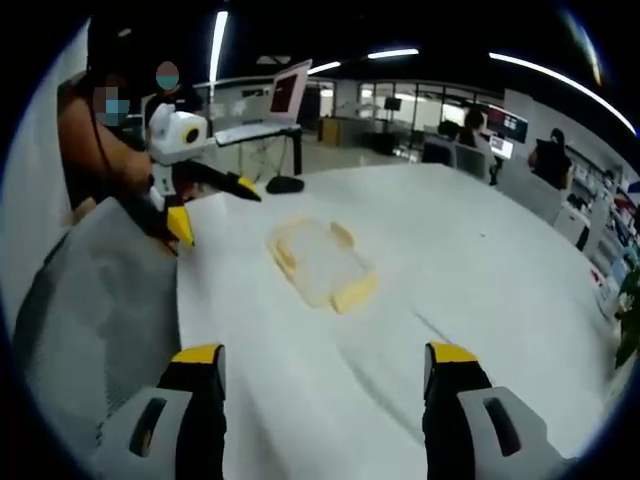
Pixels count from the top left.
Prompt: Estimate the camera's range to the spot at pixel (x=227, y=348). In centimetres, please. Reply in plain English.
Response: About 19.4 cm from the camera.

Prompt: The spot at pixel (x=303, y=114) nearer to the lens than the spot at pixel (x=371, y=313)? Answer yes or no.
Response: No.

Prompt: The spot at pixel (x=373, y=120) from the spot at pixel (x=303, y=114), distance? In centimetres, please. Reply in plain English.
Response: 177.2 cm

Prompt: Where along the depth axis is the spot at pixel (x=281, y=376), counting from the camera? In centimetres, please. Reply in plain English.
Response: The depth is 17.6 cm.

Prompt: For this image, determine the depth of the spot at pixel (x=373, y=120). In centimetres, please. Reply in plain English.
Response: I'd say 442.9 cm.

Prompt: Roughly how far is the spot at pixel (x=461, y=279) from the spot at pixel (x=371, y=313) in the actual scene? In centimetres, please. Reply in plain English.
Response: roughly 17.1 cm

